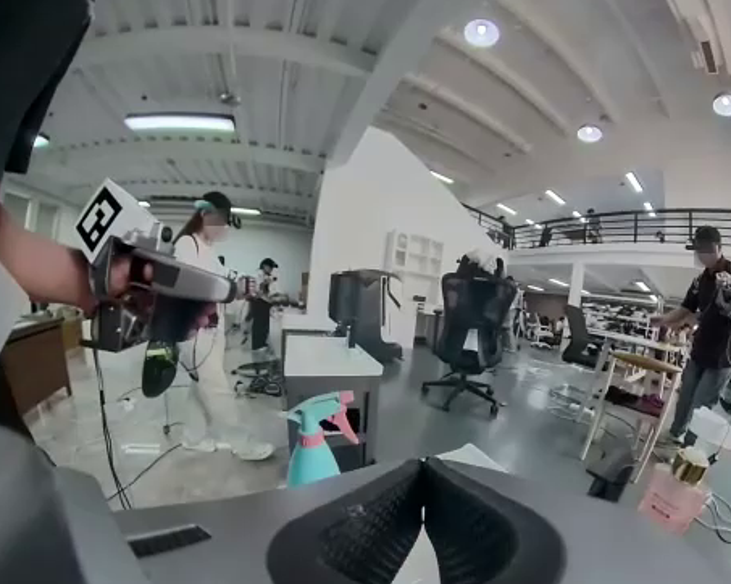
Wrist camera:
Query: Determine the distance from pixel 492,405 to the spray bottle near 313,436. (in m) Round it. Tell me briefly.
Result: Around 1.8 m.
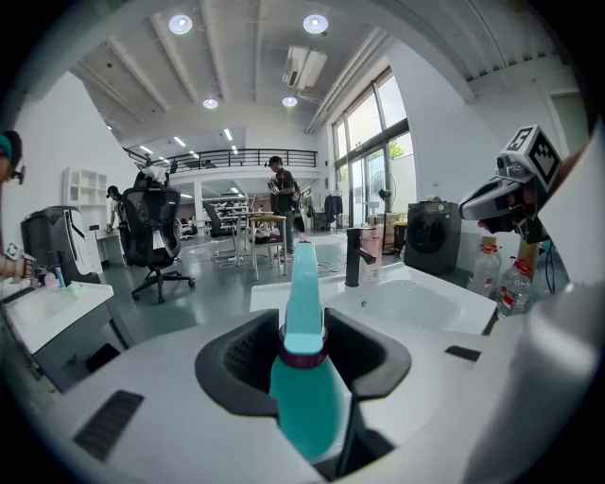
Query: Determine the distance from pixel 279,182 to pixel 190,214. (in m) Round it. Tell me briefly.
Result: Around 6.8 m.
